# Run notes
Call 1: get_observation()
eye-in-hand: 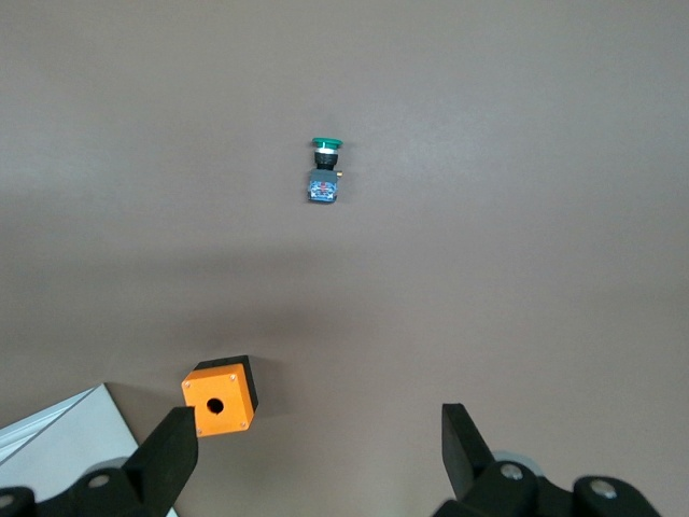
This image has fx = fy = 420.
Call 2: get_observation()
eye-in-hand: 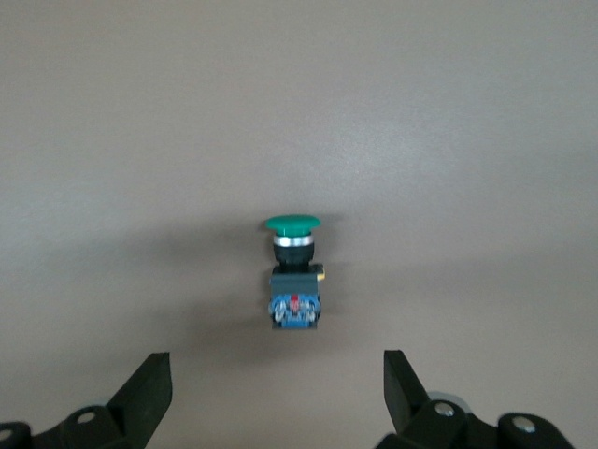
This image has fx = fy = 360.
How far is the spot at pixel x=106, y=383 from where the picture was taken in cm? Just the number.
29.5
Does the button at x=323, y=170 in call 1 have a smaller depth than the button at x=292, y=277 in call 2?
no
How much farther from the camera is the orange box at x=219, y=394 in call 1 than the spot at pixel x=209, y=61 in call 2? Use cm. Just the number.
25.5
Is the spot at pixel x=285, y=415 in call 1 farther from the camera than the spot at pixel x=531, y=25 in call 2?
yes
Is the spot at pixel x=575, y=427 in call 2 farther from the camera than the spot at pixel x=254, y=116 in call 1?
no
